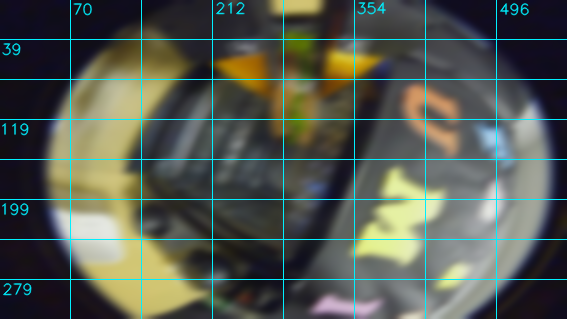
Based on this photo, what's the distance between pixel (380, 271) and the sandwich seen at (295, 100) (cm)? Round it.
69
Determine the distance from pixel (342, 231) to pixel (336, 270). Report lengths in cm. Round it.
18
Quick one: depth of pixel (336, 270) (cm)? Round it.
45
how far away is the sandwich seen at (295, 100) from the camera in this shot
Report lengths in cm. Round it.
12
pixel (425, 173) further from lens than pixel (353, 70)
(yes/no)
yes
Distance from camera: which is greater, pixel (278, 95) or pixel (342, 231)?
pixel (342, 231)
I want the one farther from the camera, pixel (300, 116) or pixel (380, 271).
pixel (380, 271)
